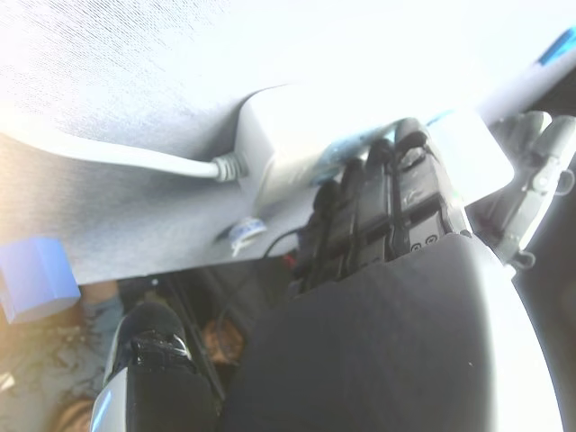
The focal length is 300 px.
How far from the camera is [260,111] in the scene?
137mm

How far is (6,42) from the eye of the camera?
7.3 cm

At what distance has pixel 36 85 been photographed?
3.41 inches

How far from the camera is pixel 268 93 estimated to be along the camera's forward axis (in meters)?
0.144

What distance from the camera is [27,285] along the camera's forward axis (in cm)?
14.4

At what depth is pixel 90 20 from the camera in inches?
3.14
